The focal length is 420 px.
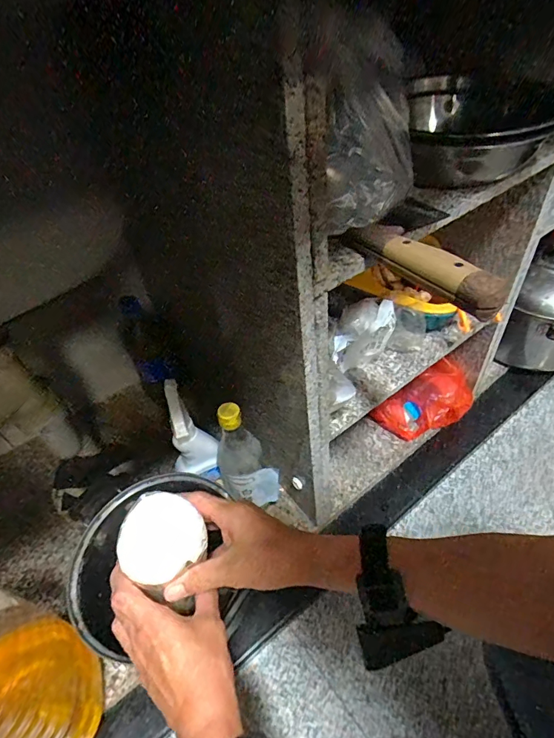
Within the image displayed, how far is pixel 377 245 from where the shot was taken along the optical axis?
0.348 metres

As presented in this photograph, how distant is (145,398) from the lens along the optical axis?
81.0cm

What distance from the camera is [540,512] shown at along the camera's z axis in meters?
0.721

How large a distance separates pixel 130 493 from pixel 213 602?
293 millimetres

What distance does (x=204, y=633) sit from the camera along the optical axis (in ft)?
1.156

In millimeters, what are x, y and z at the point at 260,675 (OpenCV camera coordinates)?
(-23, 438, 605)

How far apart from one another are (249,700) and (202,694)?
33.7cm

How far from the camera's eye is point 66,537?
704 millimetres

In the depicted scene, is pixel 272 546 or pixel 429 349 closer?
pixel 272 546

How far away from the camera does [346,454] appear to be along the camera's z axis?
29.48 inches

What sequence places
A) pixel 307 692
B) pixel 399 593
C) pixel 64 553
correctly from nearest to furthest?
pixel 399 593 < pixel 307 692 < pixel 64 553

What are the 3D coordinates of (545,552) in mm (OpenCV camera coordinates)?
(200, 137, 311)

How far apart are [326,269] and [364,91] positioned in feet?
0.448

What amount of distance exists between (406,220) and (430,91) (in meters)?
0.223

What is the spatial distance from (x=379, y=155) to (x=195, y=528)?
35.7 cm

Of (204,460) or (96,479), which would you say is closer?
(204,460)

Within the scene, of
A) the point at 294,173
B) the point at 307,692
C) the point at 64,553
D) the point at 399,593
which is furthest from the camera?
the point at 64,553

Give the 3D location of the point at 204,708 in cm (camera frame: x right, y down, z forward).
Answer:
(-5.3, 24.8, 31.1)

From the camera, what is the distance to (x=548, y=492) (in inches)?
29.54

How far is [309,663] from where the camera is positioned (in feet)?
2.015

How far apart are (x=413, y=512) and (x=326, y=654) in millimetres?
268

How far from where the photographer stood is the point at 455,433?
788mm
